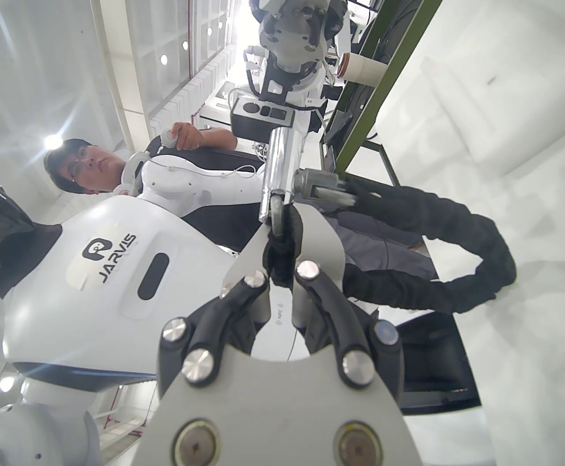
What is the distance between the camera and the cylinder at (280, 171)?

11.0cm

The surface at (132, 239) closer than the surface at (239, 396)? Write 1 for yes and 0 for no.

0

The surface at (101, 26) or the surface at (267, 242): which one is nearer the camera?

The surface at (267, 242)

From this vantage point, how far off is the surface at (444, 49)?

35.3cm

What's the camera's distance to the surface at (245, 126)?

22.6cm

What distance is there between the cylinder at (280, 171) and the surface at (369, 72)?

76.6cm

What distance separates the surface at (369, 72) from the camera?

65.5cm

